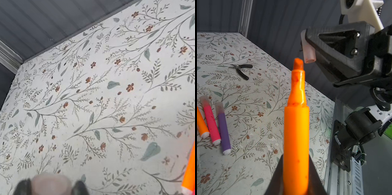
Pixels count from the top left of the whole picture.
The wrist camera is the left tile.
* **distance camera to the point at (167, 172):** 14 inches
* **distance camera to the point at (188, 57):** 17 inches
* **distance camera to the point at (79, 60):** 25 inches
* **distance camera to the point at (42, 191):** 3 inches
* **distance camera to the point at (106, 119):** 19 inches
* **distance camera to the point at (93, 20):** 29 inches
